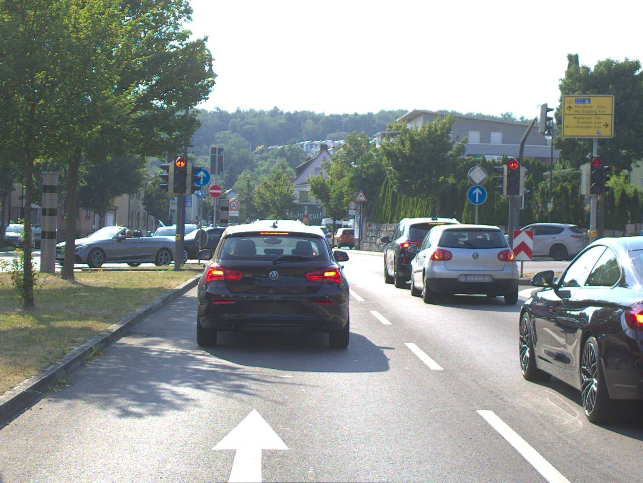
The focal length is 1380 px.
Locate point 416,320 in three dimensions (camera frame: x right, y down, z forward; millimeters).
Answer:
(1427, 1188, 20807)

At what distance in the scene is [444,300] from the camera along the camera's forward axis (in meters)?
25.4

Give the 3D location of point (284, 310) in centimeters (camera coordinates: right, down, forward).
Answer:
(-41, 76, 1523)

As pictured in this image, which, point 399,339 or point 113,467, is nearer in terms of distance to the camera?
point 113,467

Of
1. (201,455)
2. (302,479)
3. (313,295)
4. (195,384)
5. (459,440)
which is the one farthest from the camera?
(313,295)

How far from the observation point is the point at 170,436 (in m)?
9.47

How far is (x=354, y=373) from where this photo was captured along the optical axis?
1358 cm

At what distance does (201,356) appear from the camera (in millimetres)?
14993

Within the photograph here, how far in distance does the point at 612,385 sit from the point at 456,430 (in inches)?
45.6

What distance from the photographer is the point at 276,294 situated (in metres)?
15.3

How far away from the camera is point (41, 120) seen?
1947cm

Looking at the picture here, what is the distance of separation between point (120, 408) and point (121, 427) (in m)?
0.98

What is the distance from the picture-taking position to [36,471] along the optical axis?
809 centimetres

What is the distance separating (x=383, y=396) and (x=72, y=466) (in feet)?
12.9

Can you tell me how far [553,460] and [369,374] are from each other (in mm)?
4842

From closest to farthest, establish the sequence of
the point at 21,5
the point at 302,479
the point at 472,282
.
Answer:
the point at 302,479
the point at 21,5
the point at 472,282

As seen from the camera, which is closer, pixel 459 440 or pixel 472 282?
pixel 459 440

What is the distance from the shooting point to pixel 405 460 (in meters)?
8.83

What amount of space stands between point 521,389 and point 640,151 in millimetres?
57491

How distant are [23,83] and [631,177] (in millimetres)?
56692

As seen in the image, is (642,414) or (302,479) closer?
(302,479)

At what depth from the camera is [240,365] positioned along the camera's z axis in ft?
46.3

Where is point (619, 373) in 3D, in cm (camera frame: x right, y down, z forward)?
(201, 89, 935)
